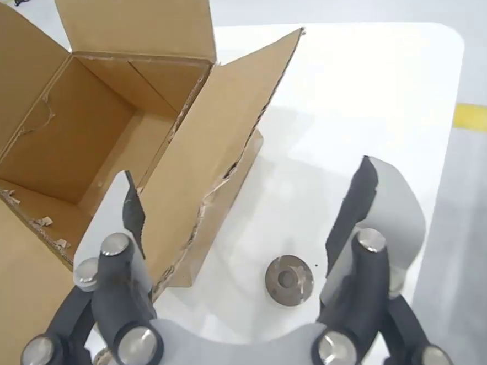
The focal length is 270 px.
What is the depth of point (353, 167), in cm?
32.9
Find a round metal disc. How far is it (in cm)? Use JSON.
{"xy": [289, 277], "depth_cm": 30.4}
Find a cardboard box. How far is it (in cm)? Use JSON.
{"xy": [102, 91], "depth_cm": 45.6}
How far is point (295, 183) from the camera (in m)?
0.351
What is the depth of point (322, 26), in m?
0.439
